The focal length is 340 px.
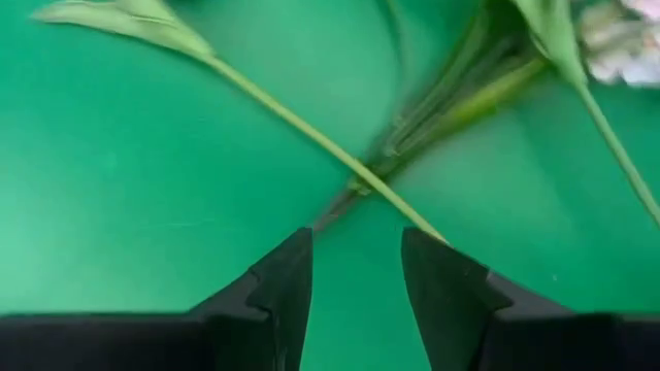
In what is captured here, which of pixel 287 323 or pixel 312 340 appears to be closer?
pixel 287 323

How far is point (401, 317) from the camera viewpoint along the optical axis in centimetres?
18.6

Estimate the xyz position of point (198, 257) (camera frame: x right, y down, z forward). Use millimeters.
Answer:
(-77, 44, 196)

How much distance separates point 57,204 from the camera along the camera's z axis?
200 millimetres

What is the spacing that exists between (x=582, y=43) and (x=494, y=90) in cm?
4.8

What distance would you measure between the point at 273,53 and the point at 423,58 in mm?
82

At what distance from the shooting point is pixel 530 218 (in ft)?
0.60

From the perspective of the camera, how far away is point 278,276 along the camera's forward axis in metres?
0.07

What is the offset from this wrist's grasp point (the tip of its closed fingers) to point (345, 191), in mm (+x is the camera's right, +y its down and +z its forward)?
(-1, -14, 75)

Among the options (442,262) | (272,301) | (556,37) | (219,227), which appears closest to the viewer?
(272,301)

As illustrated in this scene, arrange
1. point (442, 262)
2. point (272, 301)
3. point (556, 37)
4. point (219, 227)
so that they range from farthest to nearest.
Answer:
point (219, 227), point (556, 37), point (442, 262), point (272, 301)

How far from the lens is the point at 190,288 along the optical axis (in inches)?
7.73

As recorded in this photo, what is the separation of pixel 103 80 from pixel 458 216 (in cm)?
21.8

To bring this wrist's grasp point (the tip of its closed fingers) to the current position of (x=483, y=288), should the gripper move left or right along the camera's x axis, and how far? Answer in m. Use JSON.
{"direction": "right", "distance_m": 0.021}

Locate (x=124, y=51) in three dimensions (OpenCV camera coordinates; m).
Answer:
(-0.119, -0.076, 0.191)

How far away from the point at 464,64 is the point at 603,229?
0.12 meters

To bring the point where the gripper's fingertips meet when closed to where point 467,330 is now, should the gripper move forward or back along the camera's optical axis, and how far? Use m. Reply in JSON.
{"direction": "back", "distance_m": 0.038}

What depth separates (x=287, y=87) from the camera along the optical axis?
18.4 cm

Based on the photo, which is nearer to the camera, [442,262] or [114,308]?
[442,262]

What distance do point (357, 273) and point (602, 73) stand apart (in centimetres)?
16.4

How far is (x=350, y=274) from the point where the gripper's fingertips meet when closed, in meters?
0.08

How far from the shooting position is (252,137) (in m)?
0.19

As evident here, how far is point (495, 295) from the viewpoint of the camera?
64 mm

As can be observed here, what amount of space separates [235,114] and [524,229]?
0.17m

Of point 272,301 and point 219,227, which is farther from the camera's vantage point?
point 219,227

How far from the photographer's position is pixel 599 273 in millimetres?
180

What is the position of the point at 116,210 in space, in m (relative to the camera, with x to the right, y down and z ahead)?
(-0.127, 0.017, 0.197)
